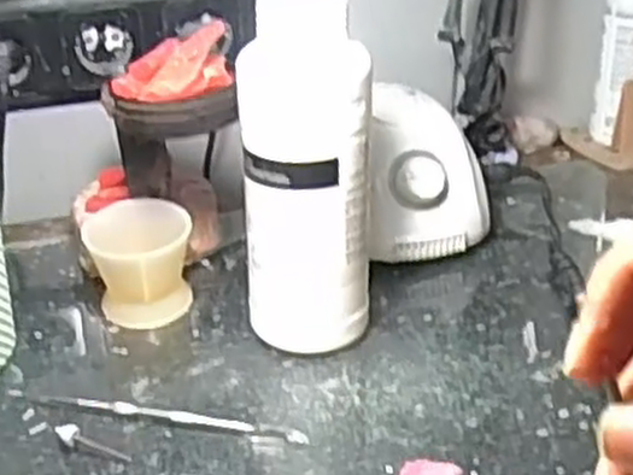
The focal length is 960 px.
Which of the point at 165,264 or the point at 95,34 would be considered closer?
the point at 165,264

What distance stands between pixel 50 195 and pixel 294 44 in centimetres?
30.8

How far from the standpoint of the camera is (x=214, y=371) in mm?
521

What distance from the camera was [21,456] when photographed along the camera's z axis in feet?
1.507

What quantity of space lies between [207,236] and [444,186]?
15.5 centimetres

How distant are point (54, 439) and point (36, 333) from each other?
9.9cm

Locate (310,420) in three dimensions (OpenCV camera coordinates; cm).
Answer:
(-0.3, 9.2, 48.4)

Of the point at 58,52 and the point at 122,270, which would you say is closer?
the point at 122,270

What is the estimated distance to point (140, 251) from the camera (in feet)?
1.814

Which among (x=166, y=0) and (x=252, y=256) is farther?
(x=166, y=0)

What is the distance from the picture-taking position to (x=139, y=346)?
0.543 meters

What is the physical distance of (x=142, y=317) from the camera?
0.563 m

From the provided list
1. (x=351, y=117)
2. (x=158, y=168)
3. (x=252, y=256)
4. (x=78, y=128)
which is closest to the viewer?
(x=351, y=117)

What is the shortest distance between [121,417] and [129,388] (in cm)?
2.8

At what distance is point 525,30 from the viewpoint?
75.6cm

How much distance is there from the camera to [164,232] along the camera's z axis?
0.559 metres

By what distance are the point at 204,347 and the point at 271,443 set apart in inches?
3.66

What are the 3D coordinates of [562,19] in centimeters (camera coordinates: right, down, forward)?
(19.1, -16.9, 76.8)

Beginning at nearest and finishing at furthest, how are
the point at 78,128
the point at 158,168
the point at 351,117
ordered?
the point at 351,117 → the point at 158,168 → the point at 78,128

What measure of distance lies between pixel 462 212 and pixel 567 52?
9.22 inches

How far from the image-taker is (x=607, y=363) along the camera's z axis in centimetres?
20.5

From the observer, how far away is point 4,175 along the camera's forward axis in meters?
0.665

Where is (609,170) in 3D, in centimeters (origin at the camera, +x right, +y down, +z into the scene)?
(22.5, -5.2, 76.3)
